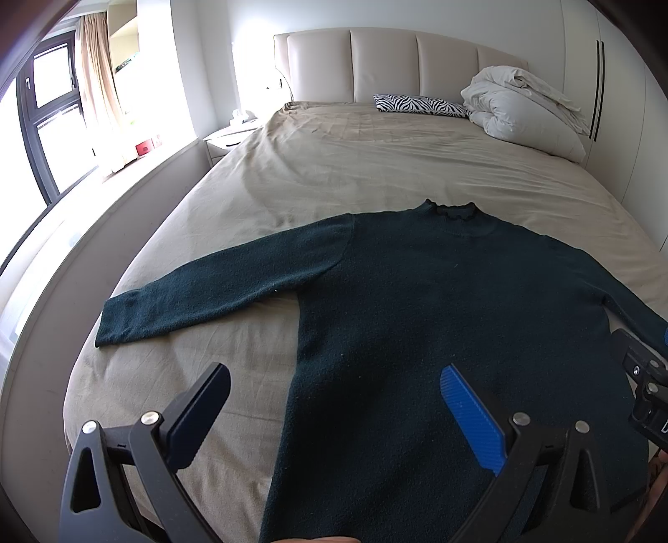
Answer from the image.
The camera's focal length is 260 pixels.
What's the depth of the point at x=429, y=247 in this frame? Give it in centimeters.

Looks like 35.1 centimeters.

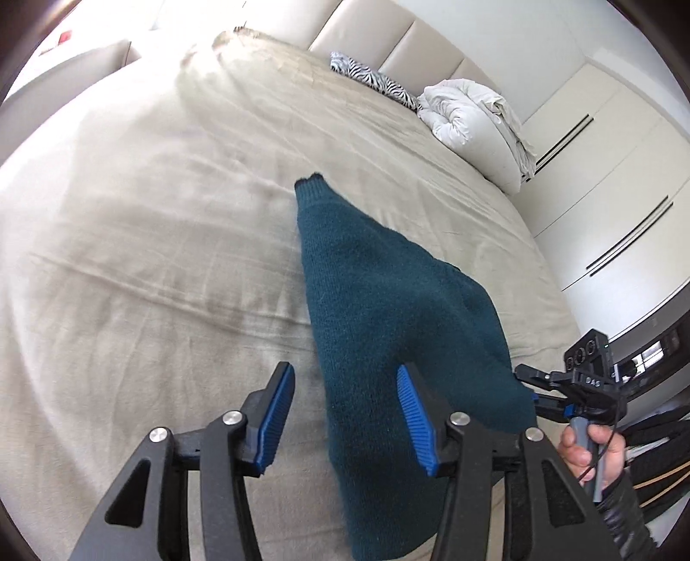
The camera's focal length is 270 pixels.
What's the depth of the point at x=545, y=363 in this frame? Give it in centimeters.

Looks like 40.9 centimeters.

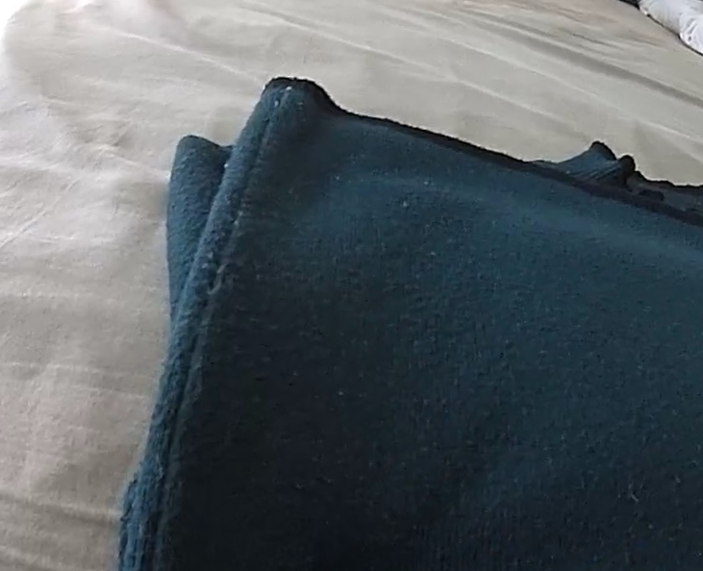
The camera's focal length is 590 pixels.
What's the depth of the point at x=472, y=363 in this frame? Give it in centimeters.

Looks like 15.9 centimeters.

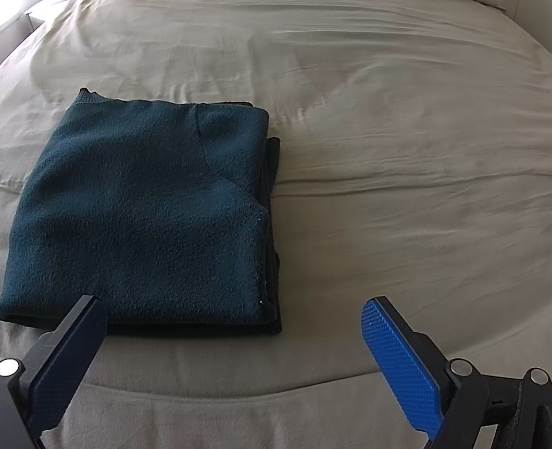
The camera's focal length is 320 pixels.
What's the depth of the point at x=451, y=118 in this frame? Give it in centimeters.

Looks like 38.4 centimeters.

